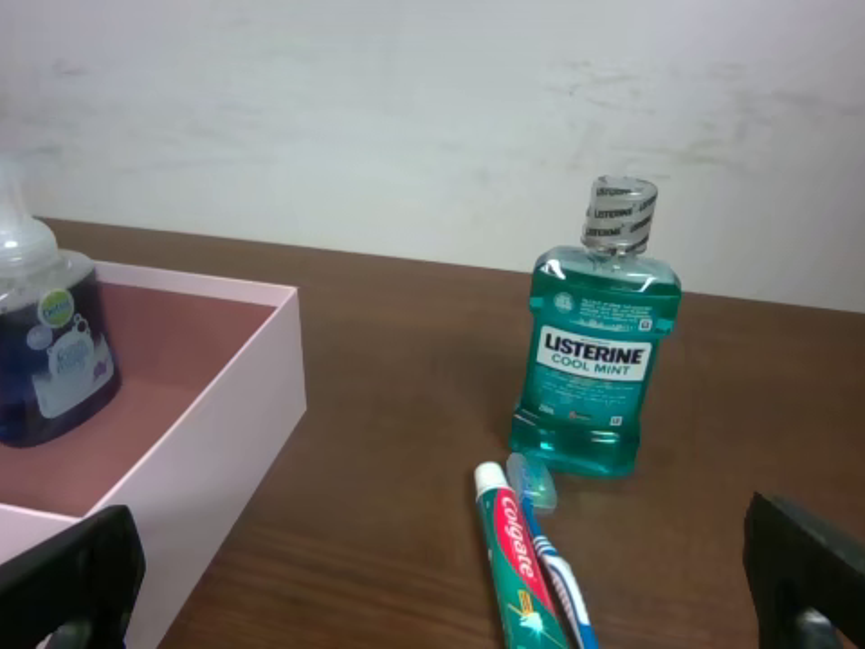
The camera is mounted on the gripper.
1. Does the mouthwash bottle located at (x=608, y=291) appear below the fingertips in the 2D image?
no
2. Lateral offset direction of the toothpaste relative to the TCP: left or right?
right
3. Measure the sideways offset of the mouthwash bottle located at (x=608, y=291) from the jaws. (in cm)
right by 9.3 centimetres
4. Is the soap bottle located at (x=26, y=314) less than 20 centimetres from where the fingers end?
no
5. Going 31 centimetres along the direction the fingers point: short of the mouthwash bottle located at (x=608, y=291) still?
no
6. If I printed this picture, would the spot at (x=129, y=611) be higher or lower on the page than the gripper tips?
lower
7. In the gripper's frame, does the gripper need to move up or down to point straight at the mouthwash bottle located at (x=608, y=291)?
down
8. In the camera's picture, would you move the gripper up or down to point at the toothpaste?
down
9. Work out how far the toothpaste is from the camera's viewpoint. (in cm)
roughly 26.6 centimetres
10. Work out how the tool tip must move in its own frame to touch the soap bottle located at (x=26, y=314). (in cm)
left by 22.3 centimetres, down by 6.0 centimetres, forward by 22.5 centimetres
